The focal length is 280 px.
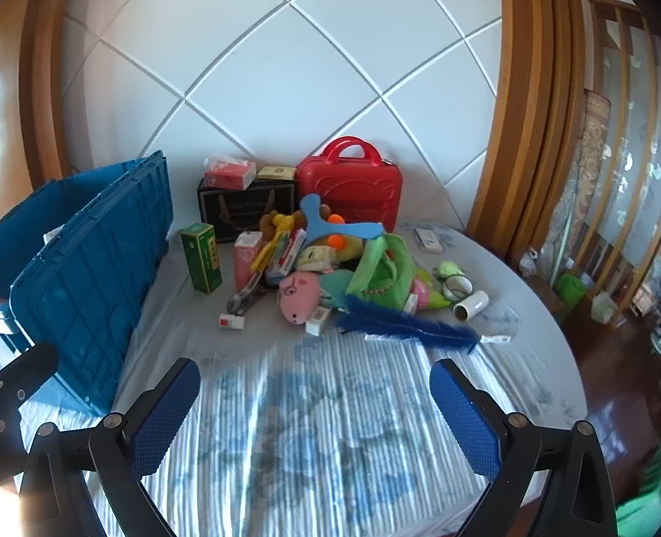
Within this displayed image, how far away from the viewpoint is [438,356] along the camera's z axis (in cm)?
51.3

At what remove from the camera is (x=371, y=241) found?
0.56 meters

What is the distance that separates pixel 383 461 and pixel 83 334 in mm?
468

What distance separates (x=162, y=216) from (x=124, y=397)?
1.346 feet

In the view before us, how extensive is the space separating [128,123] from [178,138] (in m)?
0.19

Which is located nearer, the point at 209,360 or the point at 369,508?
the point at 369,508

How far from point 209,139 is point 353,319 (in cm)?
66.4

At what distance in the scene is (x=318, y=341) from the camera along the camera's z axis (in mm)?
529

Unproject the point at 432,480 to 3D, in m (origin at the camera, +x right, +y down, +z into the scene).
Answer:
(0.159, 0.314, 0.310)

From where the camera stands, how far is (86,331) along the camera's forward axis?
266 mm

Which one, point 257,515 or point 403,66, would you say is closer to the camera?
point 257,515

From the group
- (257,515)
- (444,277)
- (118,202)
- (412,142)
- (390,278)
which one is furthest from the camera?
(412,142)

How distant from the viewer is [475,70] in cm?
72.4

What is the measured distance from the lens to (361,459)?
34.3 cm

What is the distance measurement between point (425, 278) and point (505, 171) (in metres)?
0.64

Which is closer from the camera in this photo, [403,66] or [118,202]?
[118,202]

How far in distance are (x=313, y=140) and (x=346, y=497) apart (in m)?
0.88

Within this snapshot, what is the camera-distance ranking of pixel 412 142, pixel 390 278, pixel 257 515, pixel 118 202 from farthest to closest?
pixel 412 142
pixel 390 278
pixel 118 202
pixel 257 515

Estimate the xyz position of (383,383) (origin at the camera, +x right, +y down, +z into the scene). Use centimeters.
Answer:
(9.6, 20.2, 45.9)

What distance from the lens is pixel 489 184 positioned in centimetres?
90.0

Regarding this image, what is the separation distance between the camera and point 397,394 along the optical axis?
1.442ft

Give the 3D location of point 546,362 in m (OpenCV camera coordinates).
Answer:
(0.531, 0.221, 0.500)

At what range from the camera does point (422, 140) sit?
2.839 ft
